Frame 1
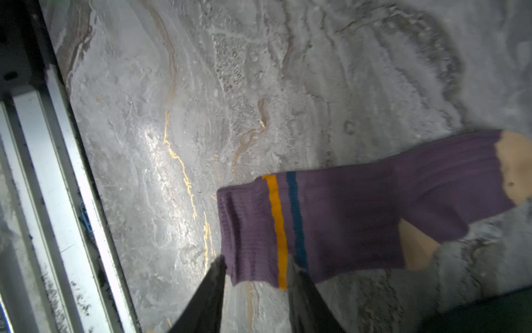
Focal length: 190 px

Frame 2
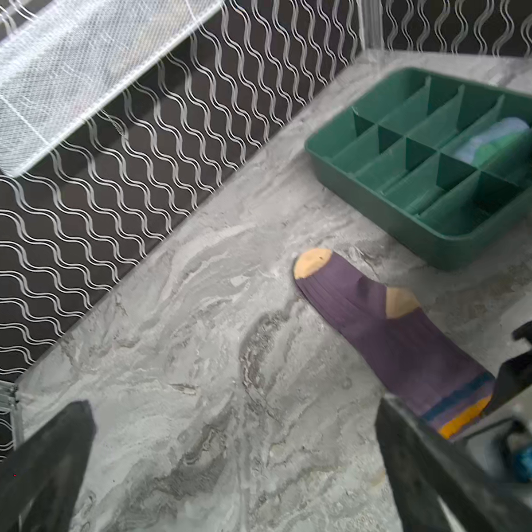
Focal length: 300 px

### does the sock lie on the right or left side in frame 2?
right

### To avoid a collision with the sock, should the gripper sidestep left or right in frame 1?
left

